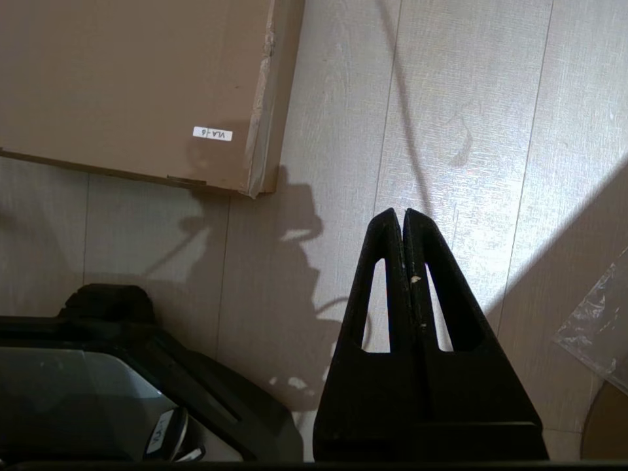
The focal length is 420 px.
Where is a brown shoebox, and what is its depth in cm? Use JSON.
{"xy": [130, 89], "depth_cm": 43.0}
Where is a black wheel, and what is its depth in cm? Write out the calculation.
Location: (116, 303)
Endpoints: (67, 300), (152, 305)
Apparent size = sqrt((152 - 67)^2 + (305 - 300)^2) = 85 px
True size: about 10.4 cm
Distance from the camera = focal length * true size / apparent size = 420 * 10.4 / 85 = 51.4 cm
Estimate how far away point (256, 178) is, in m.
0.453
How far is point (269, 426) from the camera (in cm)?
53.2
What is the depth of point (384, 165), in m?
0.578
